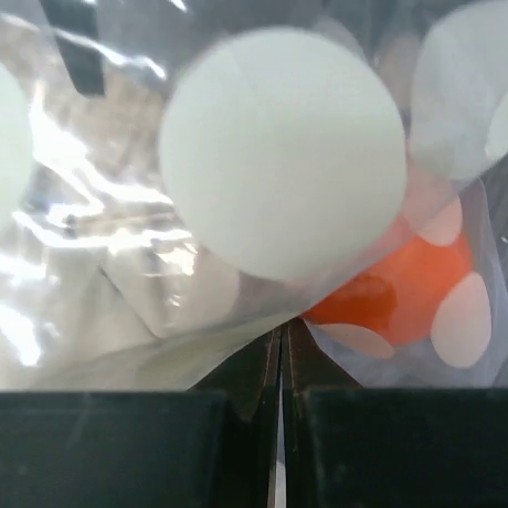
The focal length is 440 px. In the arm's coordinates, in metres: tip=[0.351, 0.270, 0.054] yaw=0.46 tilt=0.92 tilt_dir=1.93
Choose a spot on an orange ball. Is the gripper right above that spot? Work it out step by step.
Orange ball: at (394, 298)
Going straight down, the gripper lands at: (270, 315)
Error right in the picture ~ 0.039 m
Error up in the picture ~ 0.009 m
Picture right, in the arm's axes = (cos(yaw), sin(yaw)) = (cos(0.46), sin(0.46)) = (0.896, 0.444)
Picture up, in the arm's axes = (-sin(yaw), cos(yaw)) = (-0.444, 0.896)
Move = error right * picture right + error up * picture up = 0.039 * (0.896, 0.444) + 0.009 * (-0.444, 0.896) = (0.031, 0.025) m
Goal = tip + move = (0.351, 0.270) + (0.031, 0.025) = (0.382, 0.295) m
Distance to move = sqrt(0.031**2 + 0.025**2) = 0.040 m
Lined up (within 0.02 m)? 0.040 >= 0.02, so no
